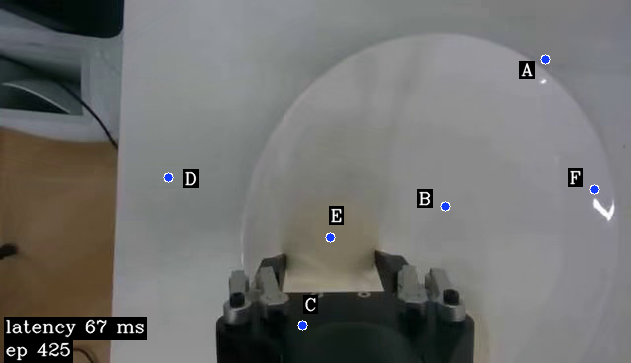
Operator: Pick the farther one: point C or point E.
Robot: point E
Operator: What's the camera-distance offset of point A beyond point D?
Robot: 3.8 centimeters
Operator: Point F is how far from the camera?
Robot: 28.0 centimeters
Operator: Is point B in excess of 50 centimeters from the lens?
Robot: no
